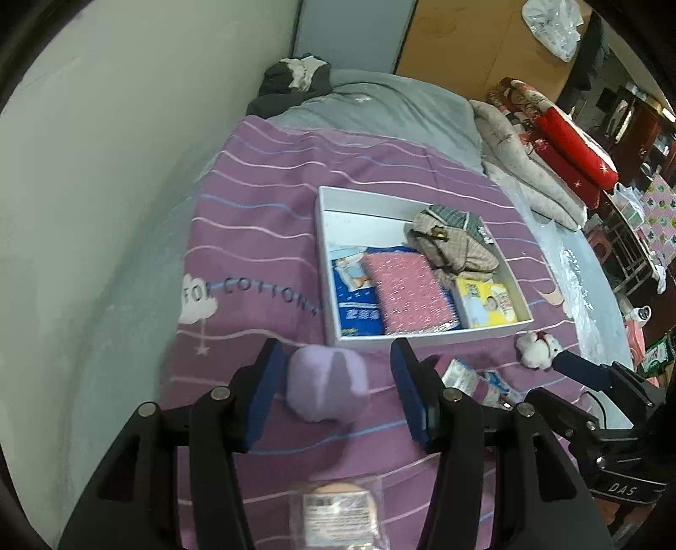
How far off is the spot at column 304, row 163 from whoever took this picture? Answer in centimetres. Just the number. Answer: 32.9
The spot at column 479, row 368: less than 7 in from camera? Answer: Nope.
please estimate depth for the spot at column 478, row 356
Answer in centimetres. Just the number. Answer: 25.4
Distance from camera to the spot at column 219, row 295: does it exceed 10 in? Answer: Nope.
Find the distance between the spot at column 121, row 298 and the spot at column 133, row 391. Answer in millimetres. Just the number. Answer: 104
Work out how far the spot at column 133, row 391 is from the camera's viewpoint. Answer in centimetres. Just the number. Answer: 16.5
